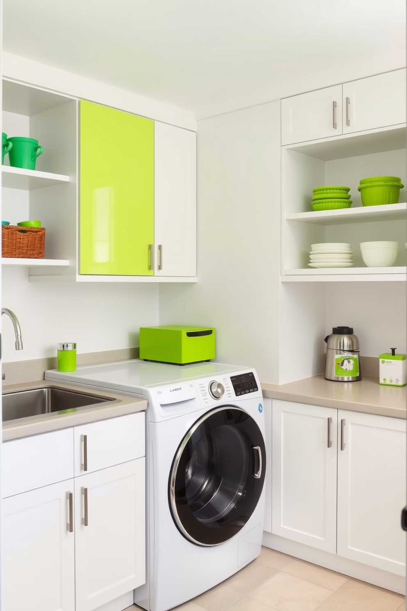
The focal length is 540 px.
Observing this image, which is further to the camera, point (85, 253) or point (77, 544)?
point (85, 253)

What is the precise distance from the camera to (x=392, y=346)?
2807 millimetres

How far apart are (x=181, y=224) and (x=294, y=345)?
2.94 feet

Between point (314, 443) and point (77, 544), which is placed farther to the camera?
point (314, 443)

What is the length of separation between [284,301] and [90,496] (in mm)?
1318

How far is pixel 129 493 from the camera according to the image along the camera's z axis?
2139mm

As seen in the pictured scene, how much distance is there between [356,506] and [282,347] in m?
0.81

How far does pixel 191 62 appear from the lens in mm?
2371

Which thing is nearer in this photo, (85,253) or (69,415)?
(69,415)

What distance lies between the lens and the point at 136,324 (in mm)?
3191

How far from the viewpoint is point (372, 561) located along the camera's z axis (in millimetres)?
2303

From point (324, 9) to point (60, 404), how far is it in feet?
6.39

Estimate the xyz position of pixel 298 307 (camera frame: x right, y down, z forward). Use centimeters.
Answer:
(50, 1, 284)

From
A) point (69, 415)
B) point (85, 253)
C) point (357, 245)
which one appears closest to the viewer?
point (69, 415)

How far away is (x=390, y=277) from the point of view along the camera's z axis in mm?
2385

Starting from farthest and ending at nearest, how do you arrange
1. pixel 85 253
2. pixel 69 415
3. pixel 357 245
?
pixel 357 245, pixel 85 253, pixel 69 415

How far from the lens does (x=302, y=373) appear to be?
2877 mm

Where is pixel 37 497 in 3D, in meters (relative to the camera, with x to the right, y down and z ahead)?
(-0.57, 0.65, 1.85)

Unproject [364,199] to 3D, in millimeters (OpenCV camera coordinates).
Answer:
(768, -504, 2580)

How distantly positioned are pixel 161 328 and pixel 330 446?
109 cm

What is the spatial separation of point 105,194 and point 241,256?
30.6 inches

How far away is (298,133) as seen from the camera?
2631 millimetres

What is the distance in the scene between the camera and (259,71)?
250 cm
